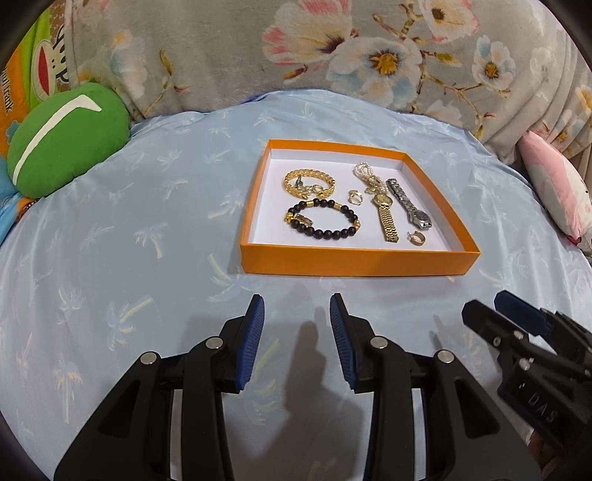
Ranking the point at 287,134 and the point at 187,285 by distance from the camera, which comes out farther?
The point at 287,134.
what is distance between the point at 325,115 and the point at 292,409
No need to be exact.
Roughly 437 millimetres.
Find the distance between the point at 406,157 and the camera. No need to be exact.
Roughly 298 millimetres.
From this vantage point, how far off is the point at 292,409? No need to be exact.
Roughly 102 millimetres.
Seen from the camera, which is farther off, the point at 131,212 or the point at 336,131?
The point at 336,131.
